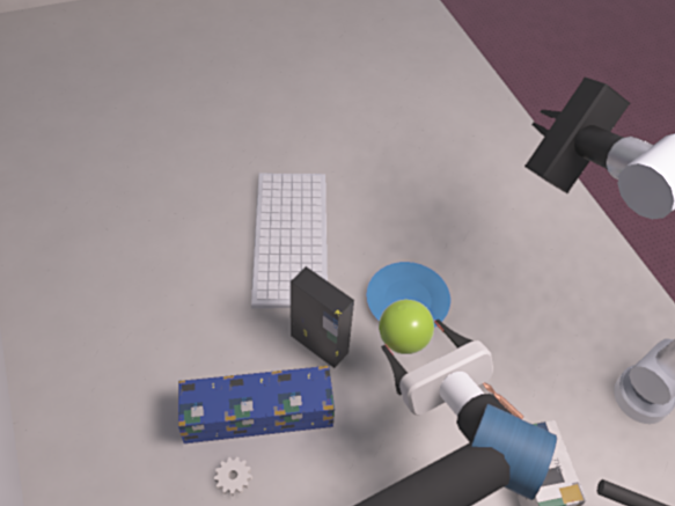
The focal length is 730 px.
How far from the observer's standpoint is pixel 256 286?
1277 millimetres

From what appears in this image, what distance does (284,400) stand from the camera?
1.100m

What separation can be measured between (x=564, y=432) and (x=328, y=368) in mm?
386

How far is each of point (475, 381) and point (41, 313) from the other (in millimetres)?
728

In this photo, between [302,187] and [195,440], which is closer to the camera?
[195,440]

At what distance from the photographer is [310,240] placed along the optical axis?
52.60 inches

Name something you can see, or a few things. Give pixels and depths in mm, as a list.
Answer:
- box [321,316]: 1112 mm
- gear [237,481]: 1083 mm
- plate [409,287]: 1300 mm

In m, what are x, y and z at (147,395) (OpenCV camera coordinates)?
(-0.295, 0.221, 1.167)

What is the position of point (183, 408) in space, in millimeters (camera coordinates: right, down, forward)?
(-223, 225, 1087)

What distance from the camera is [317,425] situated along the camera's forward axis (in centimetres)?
113.4

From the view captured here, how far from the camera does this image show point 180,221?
1370 millimetres

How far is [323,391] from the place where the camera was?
1.110 meters

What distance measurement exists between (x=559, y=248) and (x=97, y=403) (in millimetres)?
850

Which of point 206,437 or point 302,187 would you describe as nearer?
point 206,437

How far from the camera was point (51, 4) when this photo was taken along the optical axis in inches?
68.26

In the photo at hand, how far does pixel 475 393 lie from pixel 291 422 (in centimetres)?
31.4

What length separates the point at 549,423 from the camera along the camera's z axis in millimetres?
1085
